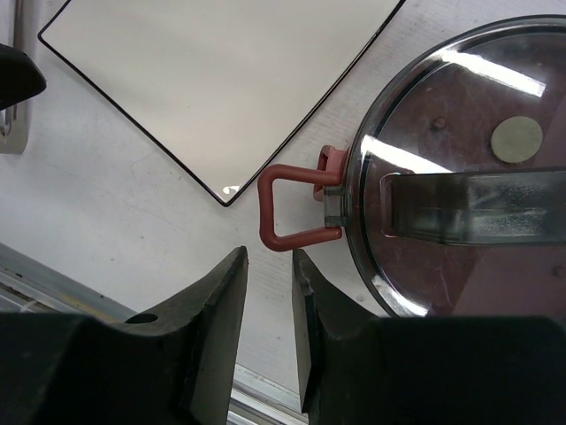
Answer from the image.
What distance separates the point at [125, 403] from the point at [225, 182] (cm)?
Approximately 25.4 cm.
Looking at this photo, what's the depth of the point at [172, 43] (cm)?
Approximately 29.5 cm.
Give the depth of the point at [125, 403] relative to the camera. Answer in cm.
Approximately 4.5 cm.
Identify whichever of the point at [110, 413] and the point at [225, 182] lies farther from the camera.
The point at [225, 182].
The point at [283, 38] or the point at [365, 141]: which one is nearer the camera?
The point at [365, 141].
Checking: how far is the point at [363, 220] from my camera right now (cm)?
Approximately 14.5 cm.
Could you tell me how far apart the point at [363, 220] and the point at [283, 38] really are (cm)?
Approximately 20.7 cm.
